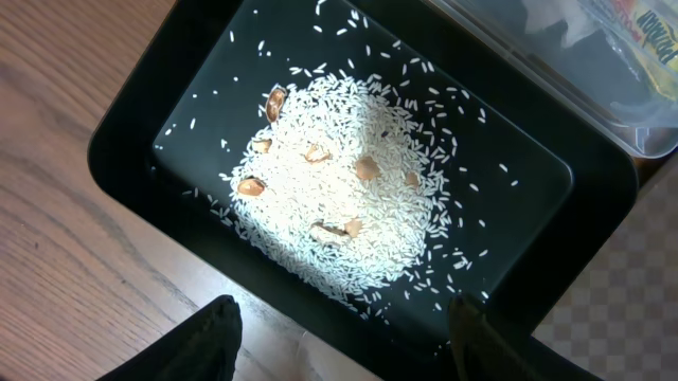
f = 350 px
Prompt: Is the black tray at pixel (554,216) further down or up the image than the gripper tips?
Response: up

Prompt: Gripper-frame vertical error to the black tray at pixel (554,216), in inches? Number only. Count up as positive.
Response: -1.8

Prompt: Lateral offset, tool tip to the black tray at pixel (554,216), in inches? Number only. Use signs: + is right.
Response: 5.7

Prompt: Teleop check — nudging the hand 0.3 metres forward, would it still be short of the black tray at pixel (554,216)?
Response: no

